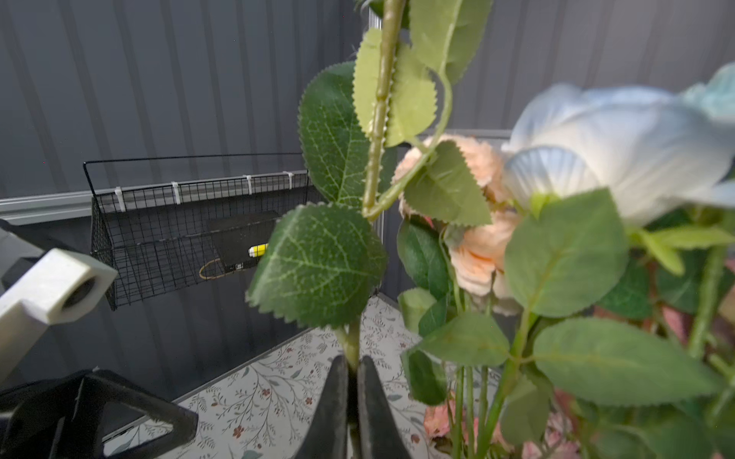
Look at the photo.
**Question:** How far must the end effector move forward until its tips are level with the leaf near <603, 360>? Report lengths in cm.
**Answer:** 0.8 cm

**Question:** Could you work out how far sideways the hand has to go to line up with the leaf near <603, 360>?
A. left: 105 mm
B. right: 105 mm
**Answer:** B. right: 105 mm

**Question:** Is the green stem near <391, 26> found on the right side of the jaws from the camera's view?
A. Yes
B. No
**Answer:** A. Yes

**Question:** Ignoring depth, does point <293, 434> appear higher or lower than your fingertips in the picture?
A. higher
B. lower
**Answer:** B. lower

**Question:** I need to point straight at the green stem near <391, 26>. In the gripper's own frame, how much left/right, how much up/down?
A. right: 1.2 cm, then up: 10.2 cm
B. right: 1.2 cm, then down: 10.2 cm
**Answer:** A. right: 1.2 cm, then up: 10.2 cm

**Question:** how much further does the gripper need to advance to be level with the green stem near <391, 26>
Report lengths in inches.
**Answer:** 1.0 in

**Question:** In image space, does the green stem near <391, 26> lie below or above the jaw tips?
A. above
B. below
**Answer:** A. above

